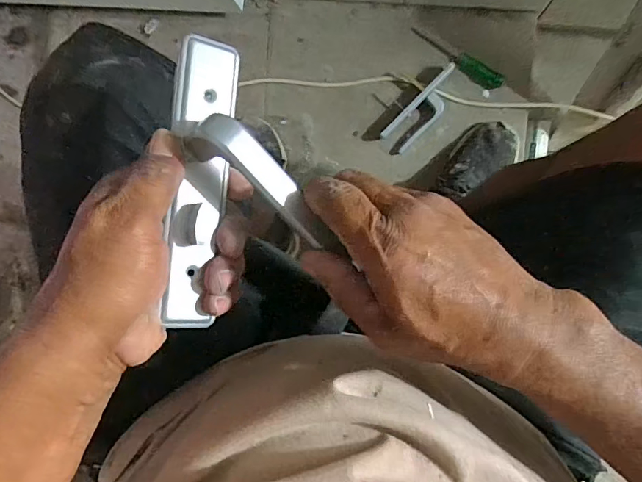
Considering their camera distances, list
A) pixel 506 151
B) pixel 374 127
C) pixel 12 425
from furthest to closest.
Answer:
pixel 374 127 → pixel 506 151 → pixel 12 425

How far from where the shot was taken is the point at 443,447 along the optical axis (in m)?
0.233

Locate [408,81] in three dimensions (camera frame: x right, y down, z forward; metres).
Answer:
(0.160, -0.293, 0.831)

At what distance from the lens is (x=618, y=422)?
0.222 meters

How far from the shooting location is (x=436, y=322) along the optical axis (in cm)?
22.6

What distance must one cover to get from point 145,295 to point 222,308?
5.3cm

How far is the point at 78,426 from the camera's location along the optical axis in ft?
0.812

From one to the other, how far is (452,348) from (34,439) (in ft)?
0.707

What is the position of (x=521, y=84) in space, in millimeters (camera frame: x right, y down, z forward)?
(365, -284, 822)

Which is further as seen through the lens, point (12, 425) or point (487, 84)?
point (487, 84)

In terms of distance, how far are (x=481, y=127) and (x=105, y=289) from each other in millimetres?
743

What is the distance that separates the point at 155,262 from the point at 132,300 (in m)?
0.022

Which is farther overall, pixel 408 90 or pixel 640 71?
pixel 408 90

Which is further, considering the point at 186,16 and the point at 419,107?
the point at 186,16

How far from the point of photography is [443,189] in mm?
757

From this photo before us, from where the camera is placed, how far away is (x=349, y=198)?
9.42 inches

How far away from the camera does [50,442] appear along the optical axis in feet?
0.770

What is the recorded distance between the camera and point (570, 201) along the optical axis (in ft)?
1.525

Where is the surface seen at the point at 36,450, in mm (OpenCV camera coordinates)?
(-145, 107, 230)

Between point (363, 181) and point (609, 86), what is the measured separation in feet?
2.114

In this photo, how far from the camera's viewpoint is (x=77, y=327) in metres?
0.218

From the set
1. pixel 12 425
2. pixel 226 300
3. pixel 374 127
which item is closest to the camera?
pixel 12 425

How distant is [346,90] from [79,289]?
74.6 centimetres
